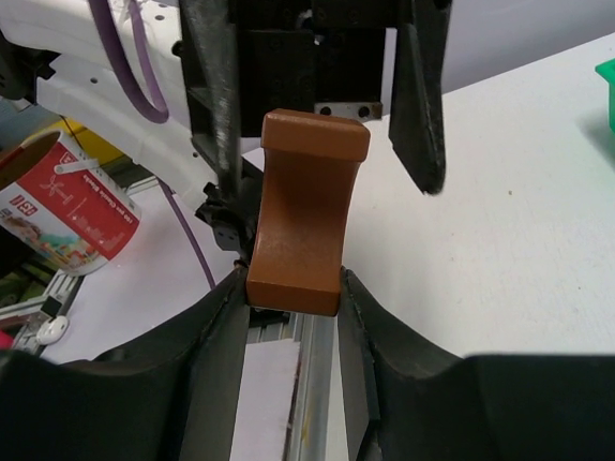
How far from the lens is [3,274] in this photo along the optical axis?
2.290 m

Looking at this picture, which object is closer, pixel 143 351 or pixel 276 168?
pixel 143 351

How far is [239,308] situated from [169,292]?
22.05 inches

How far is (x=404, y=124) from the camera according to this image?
0.563 feet

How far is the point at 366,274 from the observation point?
482mm

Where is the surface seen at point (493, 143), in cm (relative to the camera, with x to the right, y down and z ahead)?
(23.7, -11.1, 52.9)

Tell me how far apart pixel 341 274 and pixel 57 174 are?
73.0 centimetres

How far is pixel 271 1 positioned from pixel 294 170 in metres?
0.109

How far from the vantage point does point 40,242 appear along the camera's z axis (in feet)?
2.449

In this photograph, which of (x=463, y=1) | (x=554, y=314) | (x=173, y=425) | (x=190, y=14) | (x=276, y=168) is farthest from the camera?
(x=463, y=1)

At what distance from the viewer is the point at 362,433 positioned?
0.236 feet

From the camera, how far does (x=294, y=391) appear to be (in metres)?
0.421

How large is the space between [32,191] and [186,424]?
29.90 inches

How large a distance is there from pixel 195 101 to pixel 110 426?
16.7 centimetres

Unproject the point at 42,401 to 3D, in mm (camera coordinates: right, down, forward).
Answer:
(-25, 16, 40)

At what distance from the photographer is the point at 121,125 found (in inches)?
16.73

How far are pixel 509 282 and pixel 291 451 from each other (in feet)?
0.844

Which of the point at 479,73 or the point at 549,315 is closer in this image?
the point at 549,315

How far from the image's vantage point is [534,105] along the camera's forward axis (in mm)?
541

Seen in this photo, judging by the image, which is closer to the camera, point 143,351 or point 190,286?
point 143,351

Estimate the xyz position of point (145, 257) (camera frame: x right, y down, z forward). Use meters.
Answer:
(-0.288, 0.049, 0.748)

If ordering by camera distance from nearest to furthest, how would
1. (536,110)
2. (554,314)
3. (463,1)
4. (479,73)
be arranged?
(554,314), (536,110), (463,1), (479,73)

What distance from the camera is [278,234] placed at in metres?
0.135
